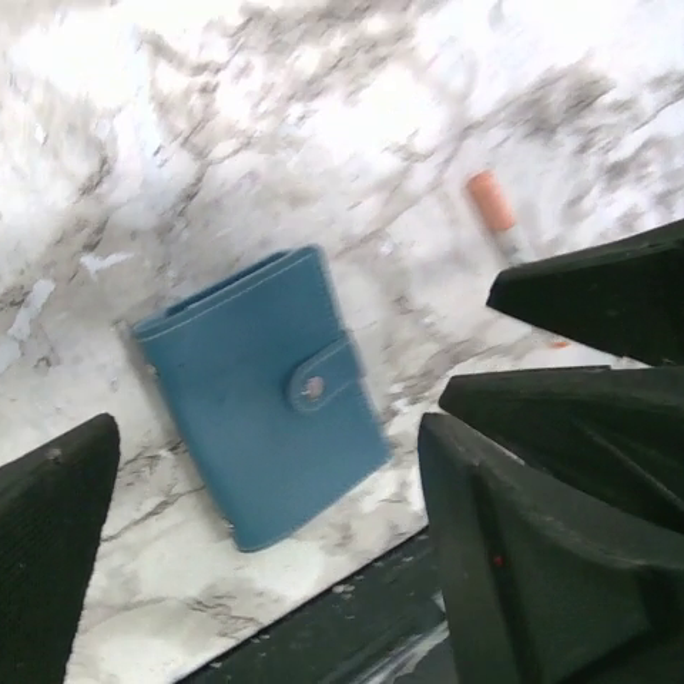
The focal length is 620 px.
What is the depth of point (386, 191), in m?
0.279
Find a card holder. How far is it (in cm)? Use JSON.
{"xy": [248, 349], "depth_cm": 23.0}
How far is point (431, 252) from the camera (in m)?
0.301
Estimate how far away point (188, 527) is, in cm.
24.9
